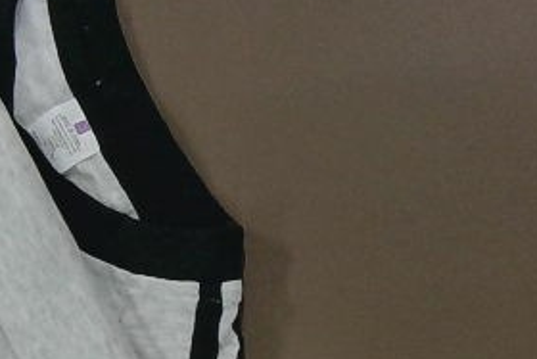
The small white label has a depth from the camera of 36 centimeters.
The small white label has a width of 2 centimeters.
